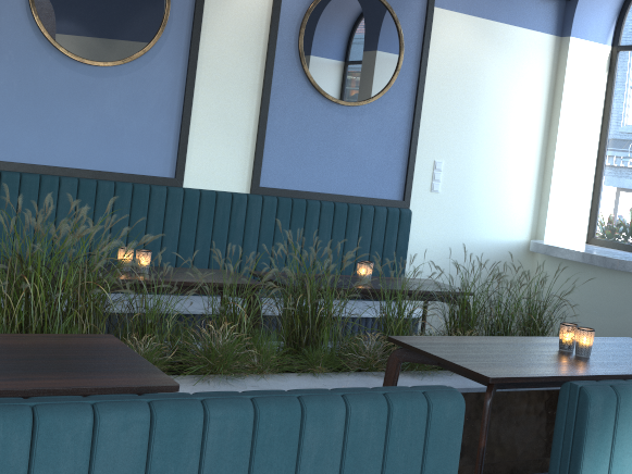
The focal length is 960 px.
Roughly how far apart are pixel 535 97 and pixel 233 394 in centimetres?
612

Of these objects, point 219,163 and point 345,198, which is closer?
point 219,163

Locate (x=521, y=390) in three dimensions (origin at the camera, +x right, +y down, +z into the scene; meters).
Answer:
(1.02, 0.76, 4.73)

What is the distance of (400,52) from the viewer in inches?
276

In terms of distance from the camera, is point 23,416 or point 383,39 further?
point 383,39

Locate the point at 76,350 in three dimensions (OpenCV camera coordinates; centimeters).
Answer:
(-76, 36, 319)

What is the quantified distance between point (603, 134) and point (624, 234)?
884 millimetres

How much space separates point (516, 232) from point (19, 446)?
6346 mm

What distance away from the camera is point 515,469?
4802mm

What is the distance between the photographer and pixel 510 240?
775 centimetres

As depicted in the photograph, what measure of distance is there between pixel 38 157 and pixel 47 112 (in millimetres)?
273

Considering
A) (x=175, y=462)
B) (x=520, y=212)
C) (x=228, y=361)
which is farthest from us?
(x=520, y=212)

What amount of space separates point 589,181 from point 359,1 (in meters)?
2.58

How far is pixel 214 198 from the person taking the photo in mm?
6434

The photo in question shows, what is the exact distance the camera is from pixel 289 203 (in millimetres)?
6693

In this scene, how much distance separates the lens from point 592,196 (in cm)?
797

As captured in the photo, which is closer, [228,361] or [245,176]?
[228,361]

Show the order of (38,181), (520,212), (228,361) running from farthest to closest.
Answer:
(520,212) > (38,181) > (228,361)

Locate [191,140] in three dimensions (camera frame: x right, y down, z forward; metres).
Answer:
(-0.80, -0.63, 6.39)

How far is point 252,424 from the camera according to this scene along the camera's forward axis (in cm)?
204

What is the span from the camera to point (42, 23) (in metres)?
5.85

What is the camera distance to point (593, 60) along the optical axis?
7786 millimetres

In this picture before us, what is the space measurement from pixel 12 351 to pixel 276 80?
3.85 metres
